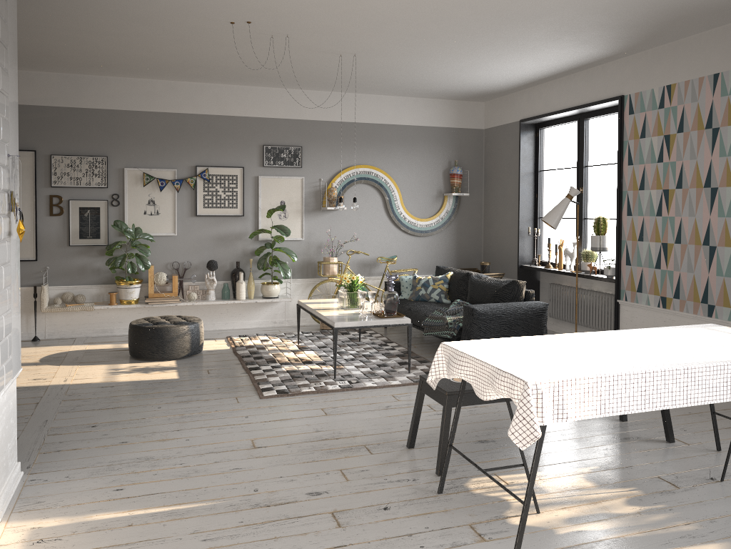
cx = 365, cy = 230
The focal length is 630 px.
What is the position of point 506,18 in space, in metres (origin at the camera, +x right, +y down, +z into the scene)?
(1.12, -1.68, 5.00)

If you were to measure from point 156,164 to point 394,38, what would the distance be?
3.44m

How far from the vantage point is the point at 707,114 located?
531cm

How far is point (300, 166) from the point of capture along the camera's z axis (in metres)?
8.02

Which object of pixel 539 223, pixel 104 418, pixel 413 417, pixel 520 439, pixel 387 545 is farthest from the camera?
pixel 539 223

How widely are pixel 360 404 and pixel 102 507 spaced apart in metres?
2.09

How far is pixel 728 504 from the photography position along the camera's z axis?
10.5ft

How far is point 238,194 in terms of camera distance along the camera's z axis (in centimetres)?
778

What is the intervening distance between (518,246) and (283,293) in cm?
304

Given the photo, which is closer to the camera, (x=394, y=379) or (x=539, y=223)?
(x=394, y=379)

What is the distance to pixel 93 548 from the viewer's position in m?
2.74

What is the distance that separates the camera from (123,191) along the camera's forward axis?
7.38 m

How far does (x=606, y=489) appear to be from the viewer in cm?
336

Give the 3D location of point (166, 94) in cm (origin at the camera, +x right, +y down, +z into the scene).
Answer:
(-236, -162, 750)

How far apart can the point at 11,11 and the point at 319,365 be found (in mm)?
3822

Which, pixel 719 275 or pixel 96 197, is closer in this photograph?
pixel 719 275

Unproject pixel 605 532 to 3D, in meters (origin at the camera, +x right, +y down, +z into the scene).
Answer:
(1.11, 1.38, 2.91)

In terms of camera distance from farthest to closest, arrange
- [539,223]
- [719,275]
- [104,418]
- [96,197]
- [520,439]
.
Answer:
[539,223], [96,197], [719,275], [104,418], [520,439]

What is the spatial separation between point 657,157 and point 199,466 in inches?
186

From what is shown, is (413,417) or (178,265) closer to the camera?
(413,417)

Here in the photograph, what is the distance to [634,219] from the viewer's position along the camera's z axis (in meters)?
6.12

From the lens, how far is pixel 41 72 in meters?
7.06

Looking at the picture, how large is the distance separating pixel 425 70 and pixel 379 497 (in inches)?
190
